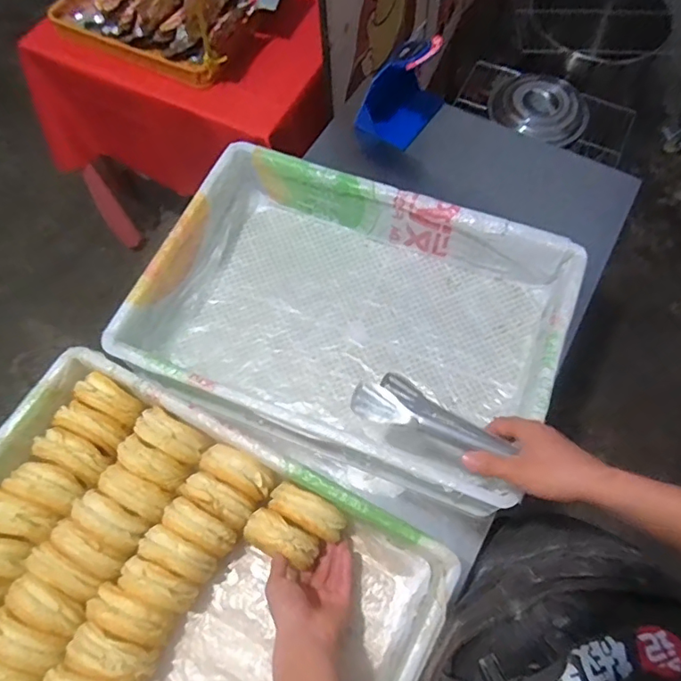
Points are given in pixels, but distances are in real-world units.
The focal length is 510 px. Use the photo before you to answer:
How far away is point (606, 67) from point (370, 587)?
6.176 ft

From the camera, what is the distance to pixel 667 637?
0.342 m

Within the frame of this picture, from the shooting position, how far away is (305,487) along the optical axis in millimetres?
633

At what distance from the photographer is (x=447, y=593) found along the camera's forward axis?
56.4 centimetres

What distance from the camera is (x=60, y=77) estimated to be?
132.7 cm

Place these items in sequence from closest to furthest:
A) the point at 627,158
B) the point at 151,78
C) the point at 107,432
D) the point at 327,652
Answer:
the point at 327,652
the point at 107,432
the point at 151,78
the point at 627,158

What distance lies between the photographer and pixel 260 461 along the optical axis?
645 mm

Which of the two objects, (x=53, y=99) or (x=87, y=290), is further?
(x=87, y=290)

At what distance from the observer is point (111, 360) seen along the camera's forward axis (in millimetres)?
720

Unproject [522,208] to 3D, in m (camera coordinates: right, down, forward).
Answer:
(0.365, -0.262, 1.017)

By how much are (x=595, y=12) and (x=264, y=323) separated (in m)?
1.672

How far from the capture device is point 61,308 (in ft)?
5.690

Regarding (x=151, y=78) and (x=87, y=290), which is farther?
(x=87, y=290)

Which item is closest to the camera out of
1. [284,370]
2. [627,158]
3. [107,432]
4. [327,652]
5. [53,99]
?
[327,652]

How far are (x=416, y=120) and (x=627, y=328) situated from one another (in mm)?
1047

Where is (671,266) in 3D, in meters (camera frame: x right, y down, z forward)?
(1.196, -0.267, 1.802)

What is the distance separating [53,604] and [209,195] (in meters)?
0.611

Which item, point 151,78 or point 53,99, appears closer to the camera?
point 151,78

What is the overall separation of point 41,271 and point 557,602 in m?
1.962

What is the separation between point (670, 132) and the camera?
6.575 ft

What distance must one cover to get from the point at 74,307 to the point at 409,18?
133.1cm

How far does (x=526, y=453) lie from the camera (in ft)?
1.761

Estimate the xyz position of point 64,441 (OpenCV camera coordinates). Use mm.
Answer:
(-361, 134, 680)
